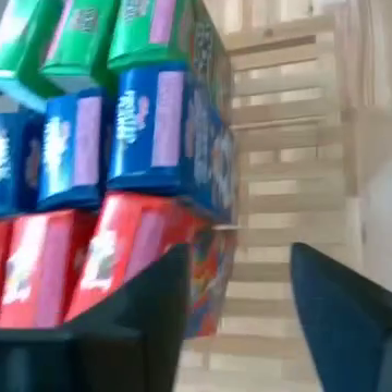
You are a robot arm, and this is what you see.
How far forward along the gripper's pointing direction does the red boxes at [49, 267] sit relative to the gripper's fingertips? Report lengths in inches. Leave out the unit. 2.2
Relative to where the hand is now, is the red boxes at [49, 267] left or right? left
